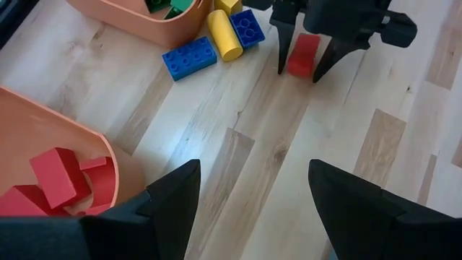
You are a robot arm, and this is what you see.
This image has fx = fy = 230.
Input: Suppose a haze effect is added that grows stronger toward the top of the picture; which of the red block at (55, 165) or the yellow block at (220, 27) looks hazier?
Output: The yellow block
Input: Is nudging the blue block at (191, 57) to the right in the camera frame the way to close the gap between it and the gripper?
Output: Yes
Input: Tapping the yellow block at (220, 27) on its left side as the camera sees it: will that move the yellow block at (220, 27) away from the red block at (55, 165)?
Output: Yes
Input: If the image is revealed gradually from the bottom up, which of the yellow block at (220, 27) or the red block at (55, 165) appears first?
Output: The red block
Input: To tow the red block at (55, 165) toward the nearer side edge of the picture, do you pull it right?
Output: No
